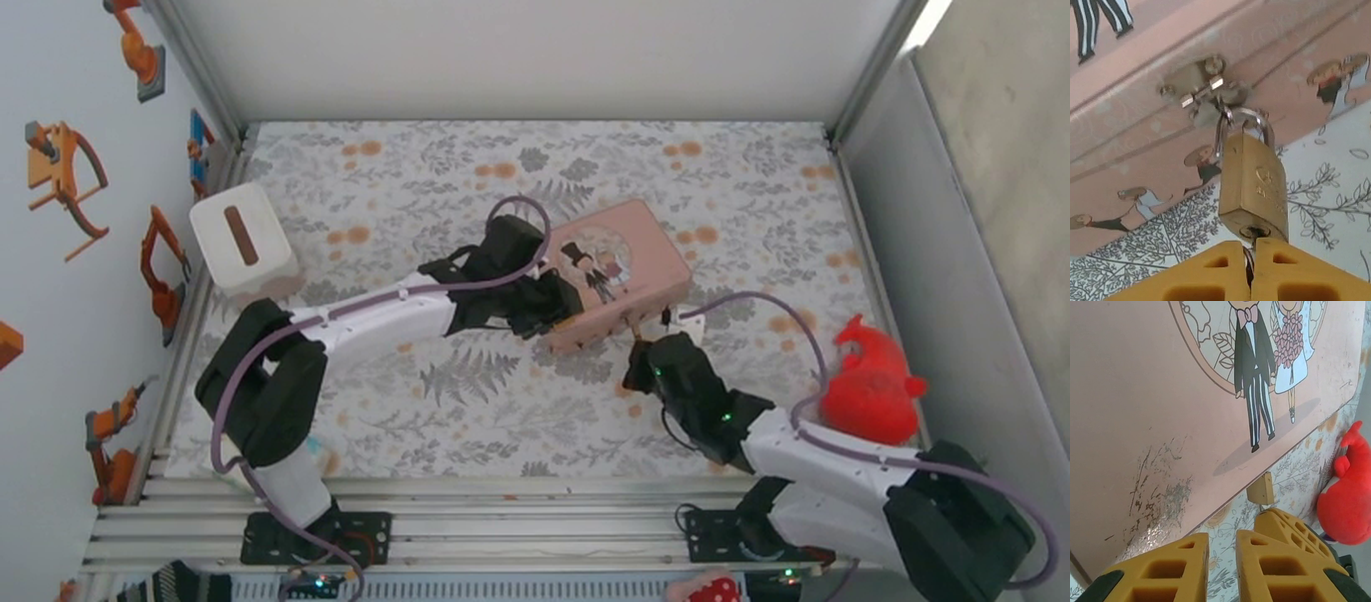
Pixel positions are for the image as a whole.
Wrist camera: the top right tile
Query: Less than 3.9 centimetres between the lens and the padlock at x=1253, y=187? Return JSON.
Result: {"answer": false}
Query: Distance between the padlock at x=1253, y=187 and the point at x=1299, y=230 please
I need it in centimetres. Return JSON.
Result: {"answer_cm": 7}
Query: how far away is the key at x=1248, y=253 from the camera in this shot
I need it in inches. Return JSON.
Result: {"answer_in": 3}
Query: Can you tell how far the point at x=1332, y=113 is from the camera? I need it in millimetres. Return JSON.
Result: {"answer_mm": 166}
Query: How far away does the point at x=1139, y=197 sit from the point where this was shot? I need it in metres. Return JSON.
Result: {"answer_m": 0.17}
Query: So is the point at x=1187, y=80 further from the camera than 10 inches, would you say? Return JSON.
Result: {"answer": false}
